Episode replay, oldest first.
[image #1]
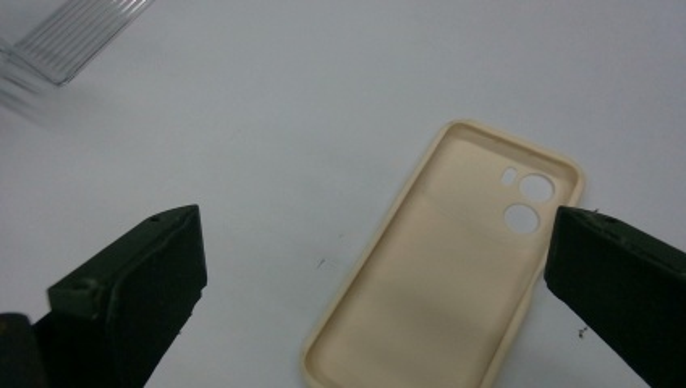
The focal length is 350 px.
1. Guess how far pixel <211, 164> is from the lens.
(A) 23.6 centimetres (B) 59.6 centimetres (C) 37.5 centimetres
(A)
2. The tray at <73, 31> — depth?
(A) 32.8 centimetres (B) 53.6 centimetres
(A)
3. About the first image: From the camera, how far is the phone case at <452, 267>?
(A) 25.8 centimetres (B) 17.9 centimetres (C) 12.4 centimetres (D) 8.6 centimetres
(B)
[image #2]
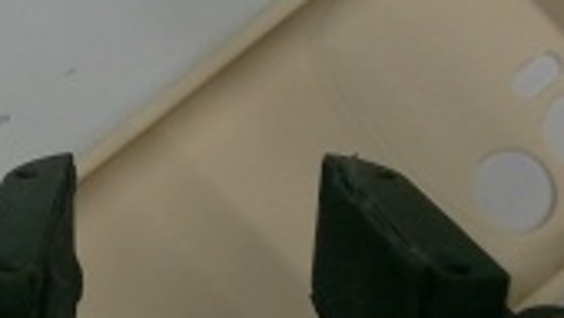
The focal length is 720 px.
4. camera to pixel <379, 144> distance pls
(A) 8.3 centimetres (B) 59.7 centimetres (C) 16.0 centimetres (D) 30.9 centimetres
(C)
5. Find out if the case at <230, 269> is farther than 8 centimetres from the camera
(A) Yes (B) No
(A)
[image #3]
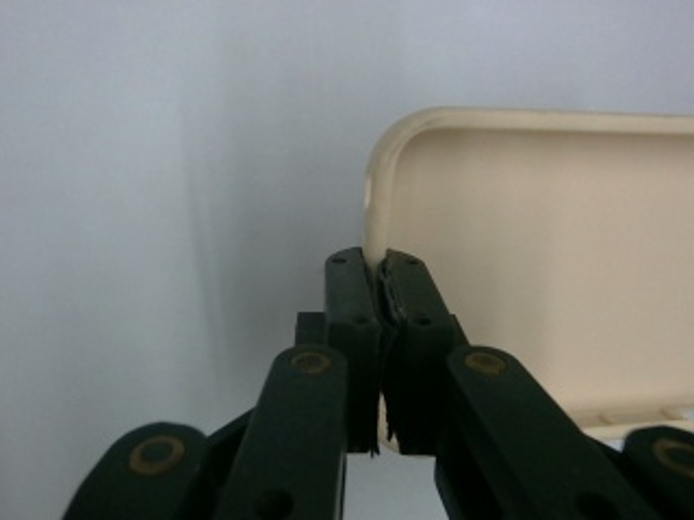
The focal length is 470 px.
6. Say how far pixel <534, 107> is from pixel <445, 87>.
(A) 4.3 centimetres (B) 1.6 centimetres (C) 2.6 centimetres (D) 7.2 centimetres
(A)
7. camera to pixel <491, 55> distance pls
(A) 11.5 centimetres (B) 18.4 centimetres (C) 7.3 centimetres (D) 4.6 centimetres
(B)
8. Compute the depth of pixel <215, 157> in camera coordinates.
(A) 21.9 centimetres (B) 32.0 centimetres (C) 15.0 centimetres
(C)
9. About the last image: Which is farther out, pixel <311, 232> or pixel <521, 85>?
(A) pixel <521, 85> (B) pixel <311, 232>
(A)
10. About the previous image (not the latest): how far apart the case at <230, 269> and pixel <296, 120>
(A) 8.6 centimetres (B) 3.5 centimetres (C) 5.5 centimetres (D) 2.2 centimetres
(B)
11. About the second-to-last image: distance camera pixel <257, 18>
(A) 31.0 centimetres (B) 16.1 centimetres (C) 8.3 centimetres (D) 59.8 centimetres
(B)
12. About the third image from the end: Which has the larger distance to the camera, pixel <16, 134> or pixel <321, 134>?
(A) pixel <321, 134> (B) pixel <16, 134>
(B)
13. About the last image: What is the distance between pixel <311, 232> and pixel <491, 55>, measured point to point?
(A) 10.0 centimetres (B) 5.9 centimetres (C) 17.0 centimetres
(A)
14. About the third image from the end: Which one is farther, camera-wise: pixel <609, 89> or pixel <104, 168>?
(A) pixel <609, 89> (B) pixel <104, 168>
(B)
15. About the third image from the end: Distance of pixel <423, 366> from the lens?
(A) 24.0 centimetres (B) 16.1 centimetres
(B)
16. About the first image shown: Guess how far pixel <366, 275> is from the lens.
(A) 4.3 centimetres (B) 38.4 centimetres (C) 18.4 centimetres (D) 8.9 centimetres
(C)
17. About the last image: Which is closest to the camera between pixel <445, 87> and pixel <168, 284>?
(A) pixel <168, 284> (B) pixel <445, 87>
(A)
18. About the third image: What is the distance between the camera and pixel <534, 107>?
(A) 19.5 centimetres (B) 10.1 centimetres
(A)
